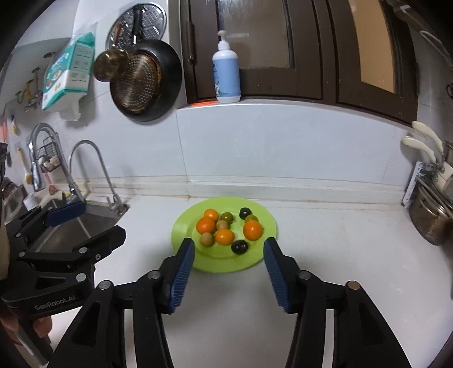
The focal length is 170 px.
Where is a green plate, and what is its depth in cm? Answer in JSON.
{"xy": [217, 258], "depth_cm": 30.8}
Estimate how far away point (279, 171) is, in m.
0.431
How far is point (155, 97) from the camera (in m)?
0.329
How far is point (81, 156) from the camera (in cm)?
51.3
